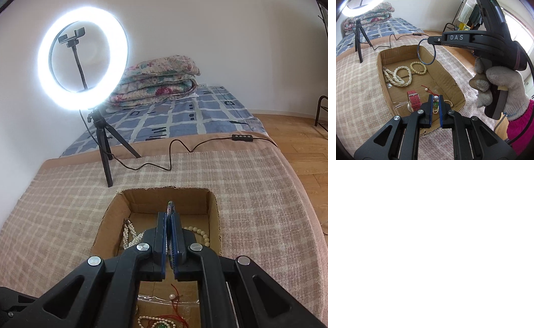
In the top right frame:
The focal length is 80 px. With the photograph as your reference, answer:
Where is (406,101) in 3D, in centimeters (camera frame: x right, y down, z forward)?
(-7.7, 6.4, 18.7)

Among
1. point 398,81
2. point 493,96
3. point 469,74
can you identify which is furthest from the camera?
point 469,74

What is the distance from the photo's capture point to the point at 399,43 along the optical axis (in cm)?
36.2

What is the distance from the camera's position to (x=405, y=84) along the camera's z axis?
21.0 centimetres

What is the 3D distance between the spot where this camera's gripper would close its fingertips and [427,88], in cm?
10.2

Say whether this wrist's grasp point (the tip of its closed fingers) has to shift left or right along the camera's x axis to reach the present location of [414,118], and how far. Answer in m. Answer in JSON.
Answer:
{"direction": "left", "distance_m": 0.021}

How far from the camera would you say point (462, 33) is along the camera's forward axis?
7.2 centimetres

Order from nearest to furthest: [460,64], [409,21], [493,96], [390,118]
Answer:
[493,96] → [390,118] → [460,64] → [409,21]

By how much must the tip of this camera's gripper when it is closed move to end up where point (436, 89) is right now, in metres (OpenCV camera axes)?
(0.005, 0.002, 0.112)

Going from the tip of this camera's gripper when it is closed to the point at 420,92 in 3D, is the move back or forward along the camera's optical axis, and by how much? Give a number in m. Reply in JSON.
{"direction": "forward", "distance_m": 0.086}

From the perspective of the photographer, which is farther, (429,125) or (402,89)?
(402,89)

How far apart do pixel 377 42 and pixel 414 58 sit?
11.10 inches

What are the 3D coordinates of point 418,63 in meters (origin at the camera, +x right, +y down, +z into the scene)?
(-0.065, -0.055, 0.279)

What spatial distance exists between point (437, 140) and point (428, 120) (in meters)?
0.138

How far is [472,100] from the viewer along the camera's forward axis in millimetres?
257

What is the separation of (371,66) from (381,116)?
0.191 metres

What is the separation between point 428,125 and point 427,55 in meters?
0.236

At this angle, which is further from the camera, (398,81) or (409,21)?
(409,21)

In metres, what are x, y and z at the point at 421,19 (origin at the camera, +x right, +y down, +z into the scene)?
(-0.315, -1.303, 1.335)

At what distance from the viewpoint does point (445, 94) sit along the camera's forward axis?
0.237 metres

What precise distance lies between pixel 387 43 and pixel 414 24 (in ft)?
4.671

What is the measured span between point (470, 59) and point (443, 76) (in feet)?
4.136

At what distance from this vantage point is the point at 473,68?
1.119 metres

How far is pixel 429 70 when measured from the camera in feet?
0.894

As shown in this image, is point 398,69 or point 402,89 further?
point 398,69

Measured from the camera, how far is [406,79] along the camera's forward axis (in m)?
0.228

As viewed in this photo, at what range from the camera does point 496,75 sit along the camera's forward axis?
0.063 m
